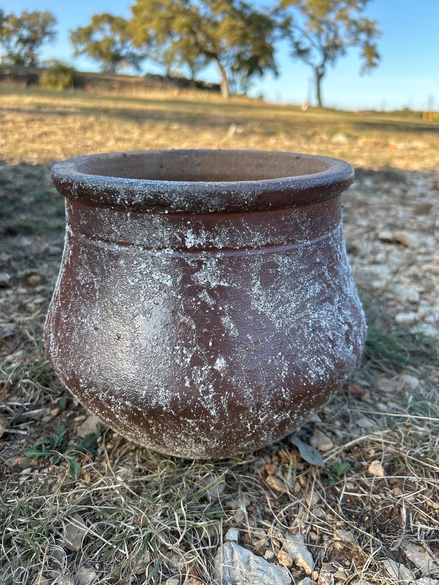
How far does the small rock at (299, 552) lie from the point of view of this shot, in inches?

24.2 in

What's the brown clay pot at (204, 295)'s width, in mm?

281 mm

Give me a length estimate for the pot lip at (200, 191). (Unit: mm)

232 mm

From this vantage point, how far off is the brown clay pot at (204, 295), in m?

0.560 m

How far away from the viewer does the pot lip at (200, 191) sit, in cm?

52.9 cm

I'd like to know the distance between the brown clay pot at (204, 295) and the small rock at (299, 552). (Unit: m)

0.251 m

